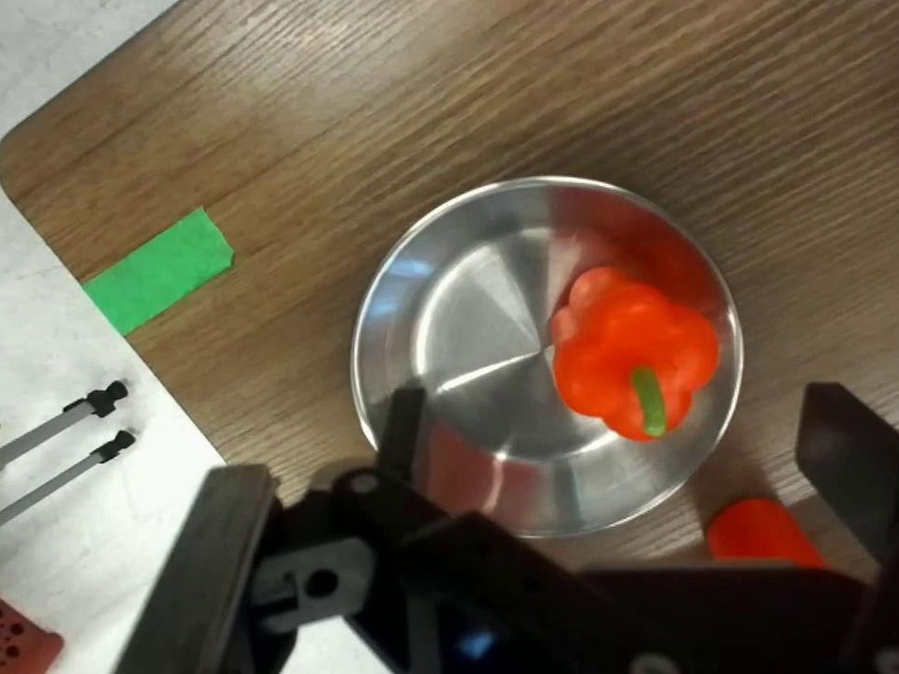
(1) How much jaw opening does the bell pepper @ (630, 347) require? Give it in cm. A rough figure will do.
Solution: The width across the bell pepper @ (630, 347) works out to 4 centimetres.
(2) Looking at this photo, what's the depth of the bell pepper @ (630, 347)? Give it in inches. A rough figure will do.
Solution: The bell pepper @ (630, 347) sits 8 inches from the camera.
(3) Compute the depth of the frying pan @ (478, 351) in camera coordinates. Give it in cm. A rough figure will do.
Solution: In camera coordinates, the frying pan @ (478, 351) has a depth of 27 centimetres.
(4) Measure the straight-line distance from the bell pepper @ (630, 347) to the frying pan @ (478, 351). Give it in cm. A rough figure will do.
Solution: The distance of the bell pepper @ (630, 347) from the frying pan @ (478, 351) is about 8 centimetres.
